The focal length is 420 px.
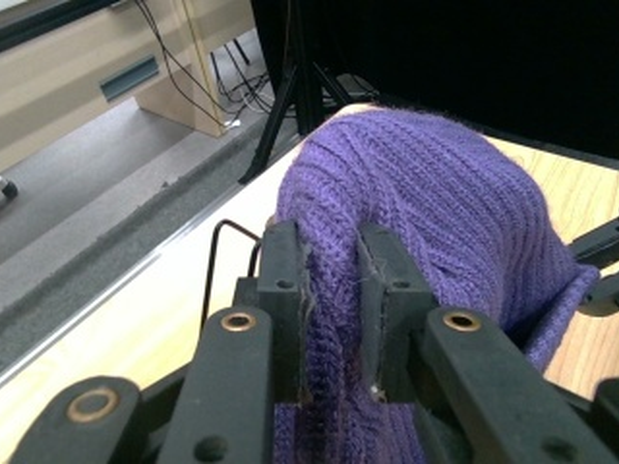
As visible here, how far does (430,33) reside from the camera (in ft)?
4.28

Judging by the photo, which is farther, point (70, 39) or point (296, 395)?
point (70, 39)

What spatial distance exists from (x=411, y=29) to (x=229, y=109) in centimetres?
79.3

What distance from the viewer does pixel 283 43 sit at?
1.51 meters

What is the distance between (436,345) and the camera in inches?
2.67

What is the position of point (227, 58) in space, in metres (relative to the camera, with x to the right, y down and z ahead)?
(-0.417, -0.873, 2.091)

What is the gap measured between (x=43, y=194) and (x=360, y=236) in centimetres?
172.6

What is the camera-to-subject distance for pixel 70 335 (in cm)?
37.9

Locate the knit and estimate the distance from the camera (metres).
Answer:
(333, 248), 0.098 metres

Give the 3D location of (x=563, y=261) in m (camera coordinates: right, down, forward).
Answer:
(0.113, 0.013, 0.193)

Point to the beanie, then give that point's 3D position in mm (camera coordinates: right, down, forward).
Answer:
(434, 194), at (36, -11, 125)

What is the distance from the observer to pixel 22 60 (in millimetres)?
1016

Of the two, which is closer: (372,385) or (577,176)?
(372,385)

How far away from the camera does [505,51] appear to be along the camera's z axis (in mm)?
1199

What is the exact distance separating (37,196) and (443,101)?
148.8 cm

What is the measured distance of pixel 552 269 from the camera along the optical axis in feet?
0.61

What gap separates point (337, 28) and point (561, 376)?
145.6cm

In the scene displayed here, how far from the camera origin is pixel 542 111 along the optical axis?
124.5cm

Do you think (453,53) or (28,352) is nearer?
(28,352)
